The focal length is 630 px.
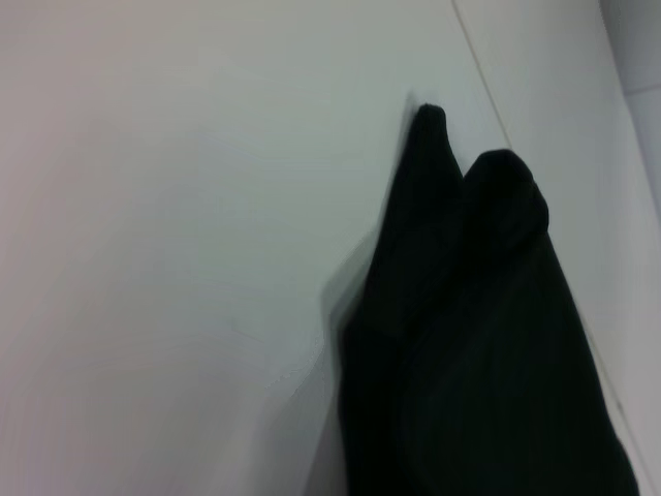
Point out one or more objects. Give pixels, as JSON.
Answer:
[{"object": "shirt", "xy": [465, 342]}]

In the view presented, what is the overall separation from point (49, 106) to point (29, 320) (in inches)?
1.69

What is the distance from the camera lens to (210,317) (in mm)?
157

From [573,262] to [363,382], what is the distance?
35.4 cm

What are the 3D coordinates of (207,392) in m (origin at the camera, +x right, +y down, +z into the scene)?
(-0.028, 0.034, 0.152)

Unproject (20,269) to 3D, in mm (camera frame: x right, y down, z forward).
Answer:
(-56, 3, 117)

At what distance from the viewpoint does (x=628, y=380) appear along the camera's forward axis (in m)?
0.626

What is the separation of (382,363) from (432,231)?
6.8 centimetres

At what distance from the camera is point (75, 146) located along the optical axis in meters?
0.131

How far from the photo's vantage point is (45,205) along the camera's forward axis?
12.3 cm

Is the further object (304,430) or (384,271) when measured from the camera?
(384,271)

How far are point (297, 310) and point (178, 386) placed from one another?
0.052m

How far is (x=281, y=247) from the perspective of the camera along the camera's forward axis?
18.6 centimetres

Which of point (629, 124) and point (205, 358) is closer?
point (205, 358)

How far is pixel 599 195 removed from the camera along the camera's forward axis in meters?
0.645

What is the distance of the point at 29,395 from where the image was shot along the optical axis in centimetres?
11.5

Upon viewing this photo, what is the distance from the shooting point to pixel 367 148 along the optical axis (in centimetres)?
24.1

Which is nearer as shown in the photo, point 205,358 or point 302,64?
point 205,358
